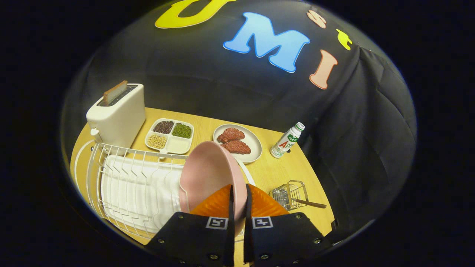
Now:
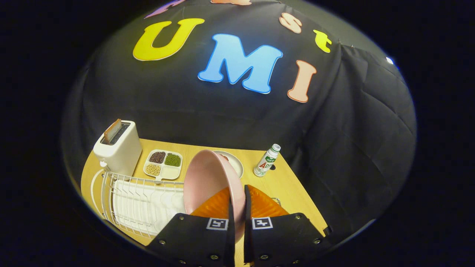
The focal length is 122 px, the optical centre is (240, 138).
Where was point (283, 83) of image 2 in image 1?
[306, 67]
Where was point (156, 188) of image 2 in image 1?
[160, 165]
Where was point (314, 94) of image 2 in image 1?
[333, 83]
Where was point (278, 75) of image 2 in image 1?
[303, 58]
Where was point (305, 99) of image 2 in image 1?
[324, 86]
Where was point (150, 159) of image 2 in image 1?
[155, 129]
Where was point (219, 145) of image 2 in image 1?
[234, 120]
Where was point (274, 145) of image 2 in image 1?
[299, 123]
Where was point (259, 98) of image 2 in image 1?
[283, 76]
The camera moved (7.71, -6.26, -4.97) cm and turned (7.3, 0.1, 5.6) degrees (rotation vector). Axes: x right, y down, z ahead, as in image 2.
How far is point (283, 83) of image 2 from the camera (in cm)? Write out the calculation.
Same point in image 1: (306, 67)
Lens distortion: too large to triangulate
Depth ≈ 54.7 cm
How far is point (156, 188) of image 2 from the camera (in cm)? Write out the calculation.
Same point in image 1: (160, 165)
Lens distortion: too large to triangulate
Depth ≈ 31.0 cm
